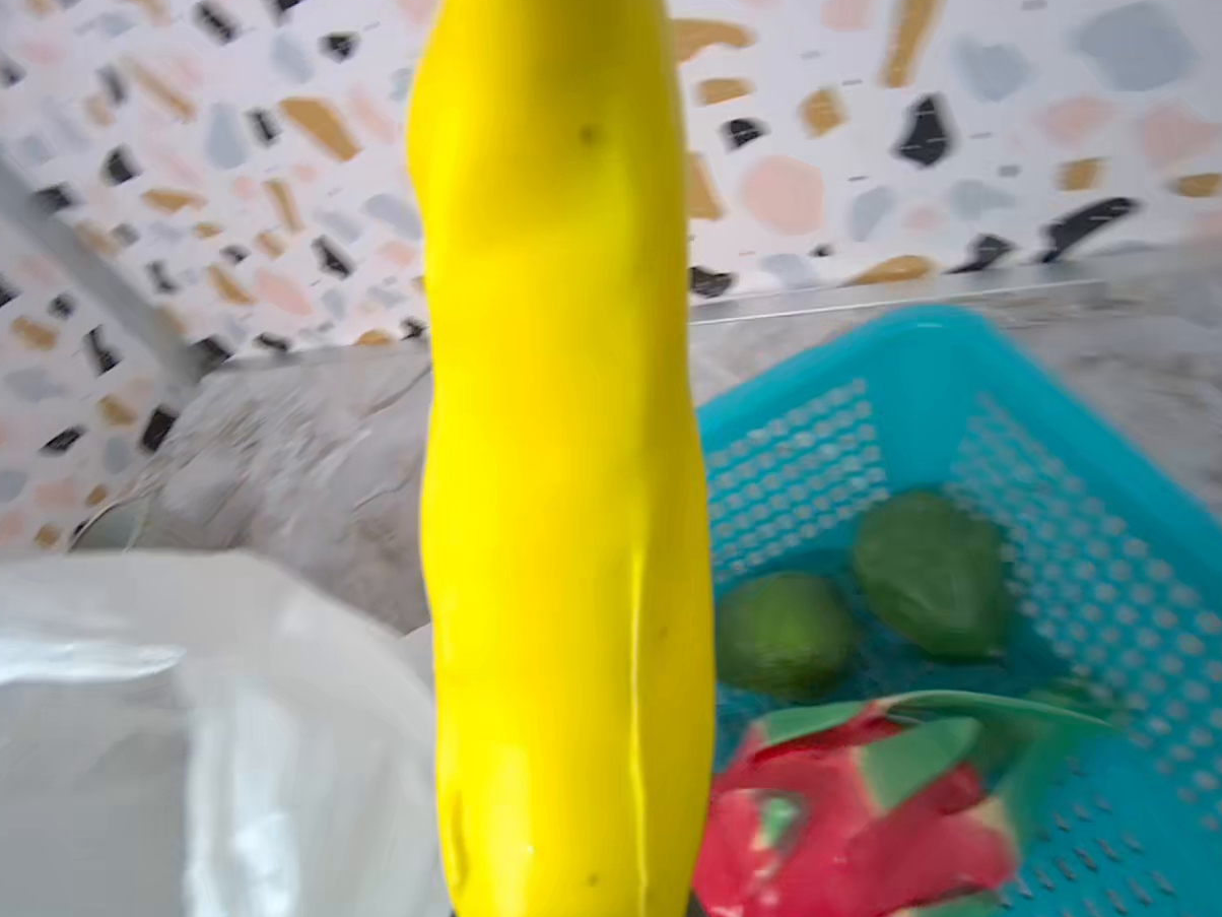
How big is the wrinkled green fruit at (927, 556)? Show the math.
Physical size ≈ 7.1 cm
Edges: (919, 491), (941, 658)
Size in the image = √((941 - 919)² + (658 - 491)²) = 168 px
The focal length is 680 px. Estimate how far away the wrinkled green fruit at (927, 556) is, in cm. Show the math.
Distance = focal length × physical size / size in the image = 680 × 7.1 / 168 = 28.7 cm
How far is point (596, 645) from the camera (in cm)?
6.6
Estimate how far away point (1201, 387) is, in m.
0.354
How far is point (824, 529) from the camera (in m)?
0.373
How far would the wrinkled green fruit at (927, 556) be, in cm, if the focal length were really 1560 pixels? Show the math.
Distance = focal length × physical size / size in the image = 1560 × 7.1 / 168 = 65.9 cm
